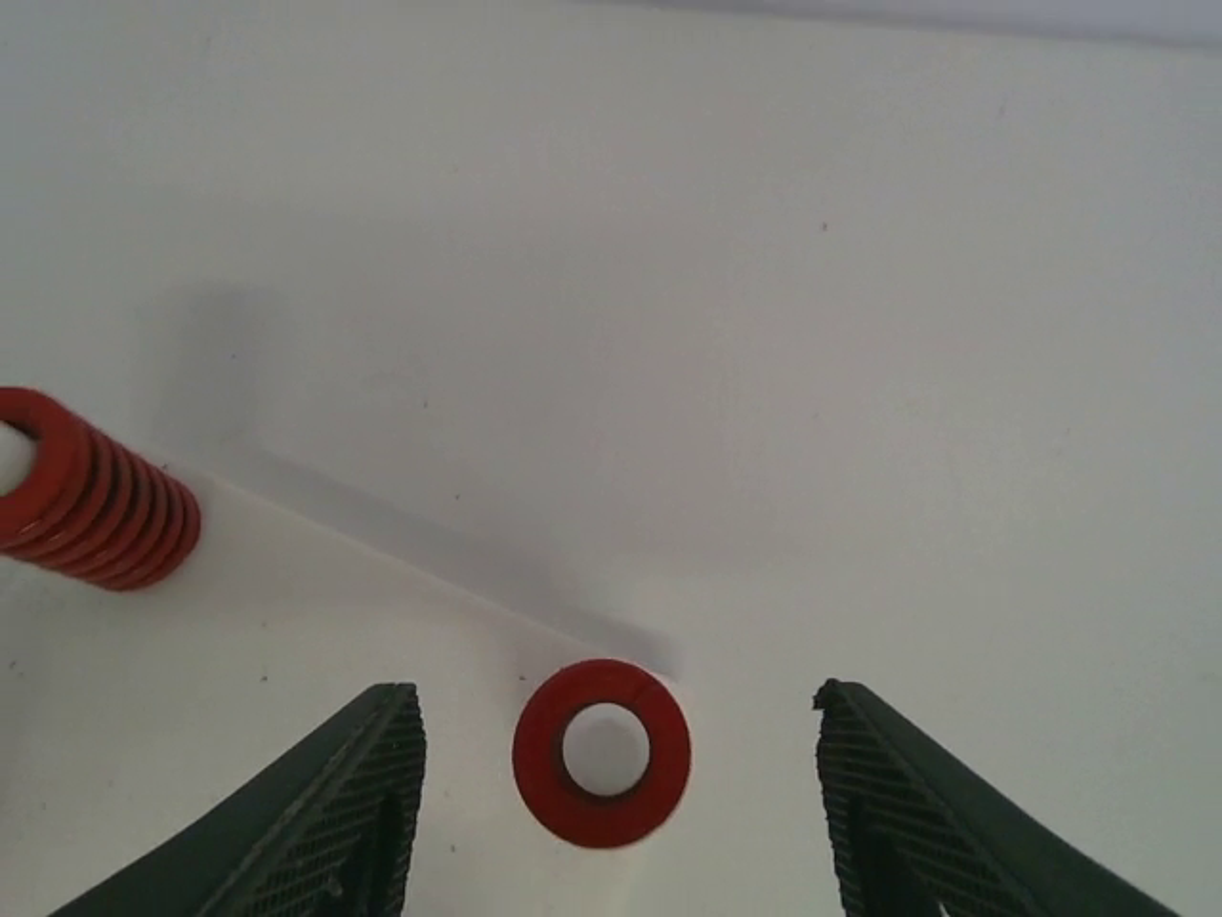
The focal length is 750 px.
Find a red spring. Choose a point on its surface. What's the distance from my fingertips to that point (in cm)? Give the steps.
Where the fingertips would meet: pixel (614, 735), depth ≈ 9.5 cm
Red spring: pixel (100, 516), depth ≈ 14.5 cm
Ahead = object depth - fingertip depth = 14.5 - 9.5 = 5.0 cm
Right of the fingertips ≈ -10.0 cm
Down from the fingertips ≈ -2.4 cm
Total distance = √(ahead² + right² + down²) = √(5.0² + (-10.0)² + (-2.4)²) = 11.4 cm
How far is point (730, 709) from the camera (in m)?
0.187
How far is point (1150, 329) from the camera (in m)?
0.232
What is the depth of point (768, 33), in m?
0.262
